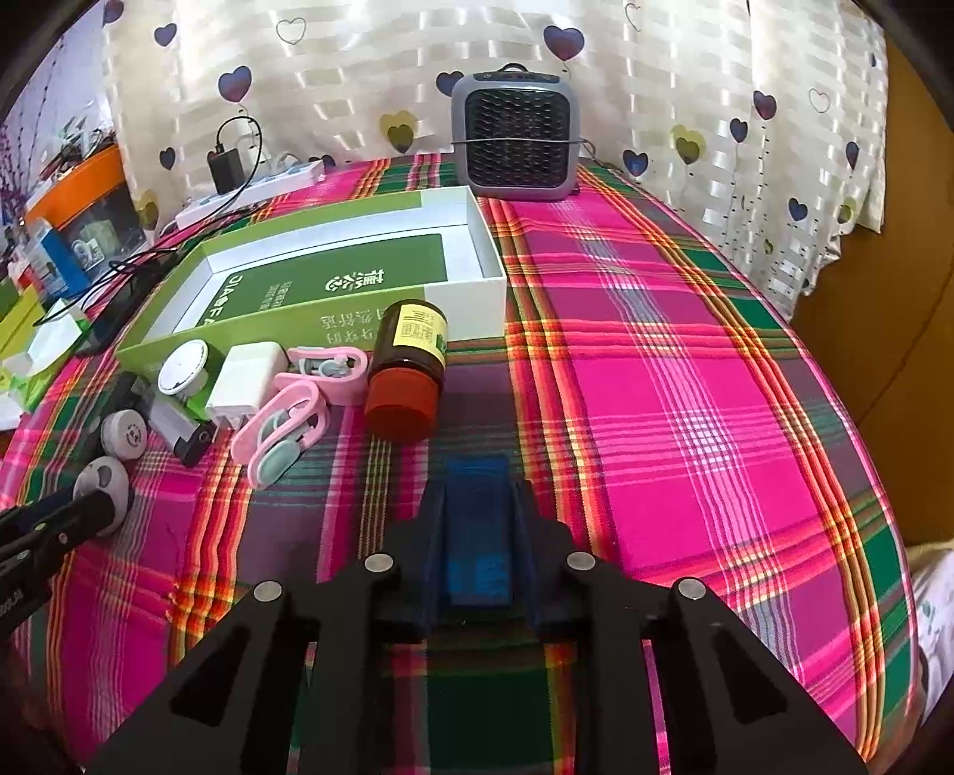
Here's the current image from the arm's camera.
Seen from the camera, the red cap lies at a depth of 126 millimetres.
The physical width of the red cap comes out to 26 millimetres.
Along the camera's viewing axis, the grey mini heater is 253 millimetres out.
